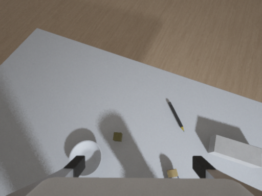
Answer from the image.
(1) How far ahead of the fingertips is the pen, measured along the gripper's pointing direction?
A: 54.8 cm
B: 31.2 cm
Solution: B
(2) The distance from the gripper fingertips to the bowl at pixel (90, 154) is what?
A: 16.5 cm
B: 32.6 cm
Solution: B
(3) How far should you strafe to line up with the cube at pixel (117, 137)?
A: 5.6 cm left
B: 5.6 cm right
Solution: A
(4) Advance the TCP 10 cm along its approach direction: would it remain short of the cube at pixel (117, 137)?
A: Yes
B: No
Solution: A
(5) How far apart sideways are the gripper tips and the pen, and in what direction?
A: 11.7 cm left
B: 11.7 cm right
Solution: B
